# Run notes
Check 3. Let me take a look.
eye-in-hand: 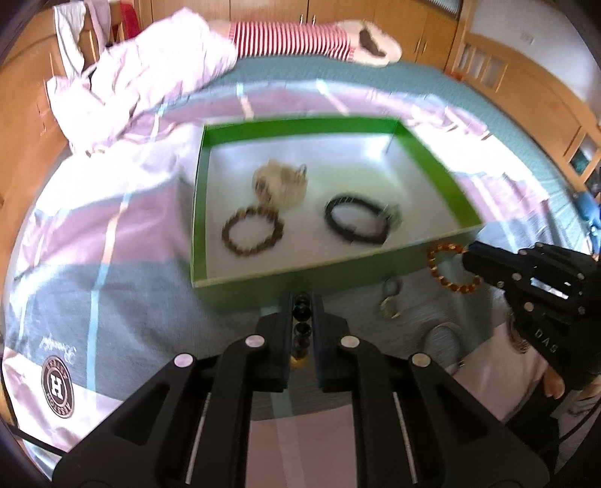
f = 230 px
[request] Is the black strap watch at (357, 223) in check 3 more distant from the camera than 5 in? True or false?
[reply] True
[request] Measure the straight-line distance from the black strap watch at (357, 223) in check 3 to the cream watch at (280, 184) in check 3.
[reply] 3.9 in
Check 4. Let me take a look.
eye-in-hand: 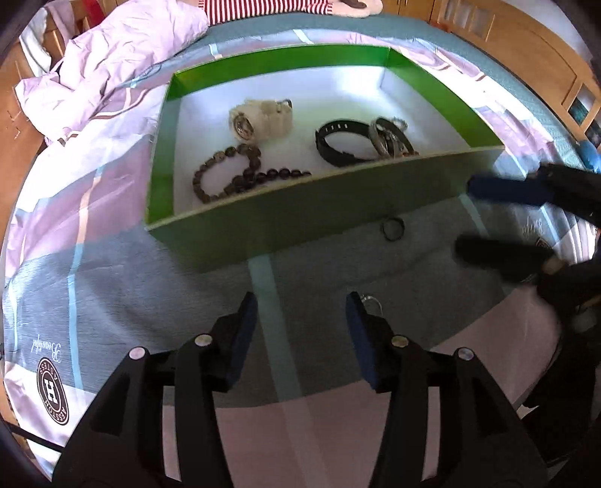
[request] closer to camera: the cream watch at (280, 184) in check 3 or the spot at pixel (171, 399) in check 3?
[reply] The spot at pixel (171, 399) in check 3
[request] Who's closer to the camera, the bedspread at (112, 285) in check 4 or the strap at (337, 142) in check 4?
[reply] The bedspread
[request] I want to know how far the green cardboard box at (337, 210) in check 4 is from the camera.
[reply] 5.6 in
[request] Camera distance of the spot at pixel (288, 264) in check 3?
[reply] 9.0 in
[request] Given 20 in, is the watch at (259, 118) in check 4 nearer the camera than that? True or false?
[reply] True
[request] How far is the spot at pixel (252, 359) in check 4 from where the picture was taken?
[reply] 5.3 in
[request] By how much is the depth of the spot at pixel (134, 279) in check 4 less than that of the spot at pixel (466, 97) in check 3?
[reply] 24.2 in
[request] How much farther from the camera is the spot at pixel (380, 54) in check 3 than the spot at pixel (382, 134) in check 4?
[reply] 20.6 in
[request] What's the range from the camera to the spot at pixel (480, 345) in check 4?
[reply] 5.2 in
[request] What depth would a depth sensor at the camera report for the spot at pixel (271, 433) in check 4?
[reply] 4.4 in
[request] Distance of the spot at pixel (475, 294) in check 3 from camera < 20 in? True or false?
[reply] True
